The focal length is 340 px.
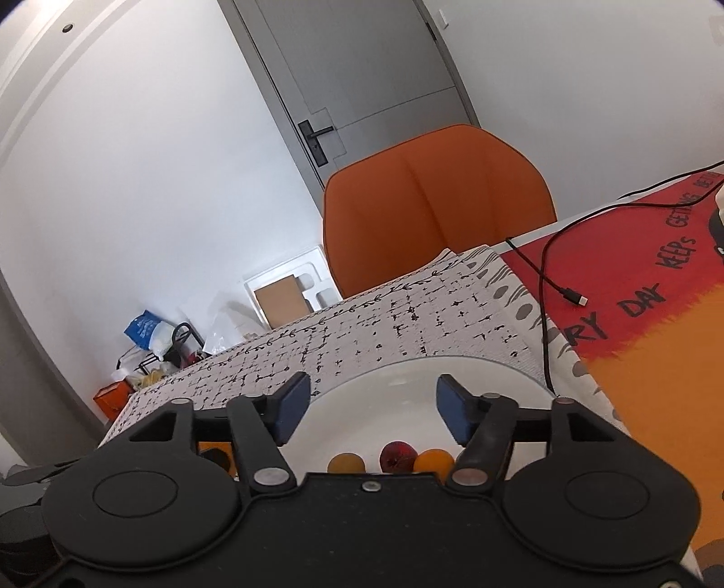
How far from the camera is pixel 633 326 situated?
8.39 inches

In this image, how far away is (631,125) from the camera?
1.708ft

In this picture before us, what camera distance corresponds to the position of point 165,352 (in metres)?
1.661

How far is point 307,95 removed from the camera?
1343mm

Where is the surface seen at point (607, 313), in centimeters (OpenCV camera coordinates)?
(20.3, 1.2, 24.0)

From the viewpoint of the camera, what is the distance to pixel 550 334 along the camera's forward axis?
0.771 ft

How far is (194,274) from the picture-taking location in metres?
1.703

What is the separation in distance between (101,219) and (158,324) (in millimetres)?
753

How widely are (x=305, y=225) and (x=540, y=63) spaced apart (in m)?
1.276

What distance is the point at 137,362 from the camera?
1725 millimetres

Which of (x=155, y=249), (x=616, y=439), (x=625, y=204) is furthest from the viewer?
(x=155, y=249)

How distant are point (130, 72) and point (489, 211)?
195.3 centimetres

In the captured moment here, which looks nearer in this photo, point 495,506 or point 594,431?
point 495,506

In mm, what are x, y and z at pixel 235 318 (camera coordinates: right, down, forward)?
(-706, 97, 1650)

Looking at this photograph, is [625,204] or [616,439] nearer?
[616,439]

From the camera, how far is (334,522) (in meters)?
0.045

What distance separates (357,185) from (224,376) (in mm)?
444

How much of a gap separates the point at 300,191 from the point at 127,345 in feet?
5.284

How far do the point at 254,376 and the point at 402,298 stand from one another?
20.2 cm

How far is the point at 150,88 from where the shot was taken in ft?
4.016

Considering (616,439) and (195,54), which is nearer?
(616,439)

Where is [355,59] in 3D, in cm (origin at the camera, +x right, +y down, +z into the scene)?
(-7.7, -111.4, 128.0)

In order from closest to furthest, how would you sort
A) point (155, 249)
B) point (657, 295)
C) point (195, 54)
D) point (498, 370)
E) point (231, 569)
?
point (231, 569)
point (498, 370)
point (657, 295)
point (195, 54)
point (155, 249)
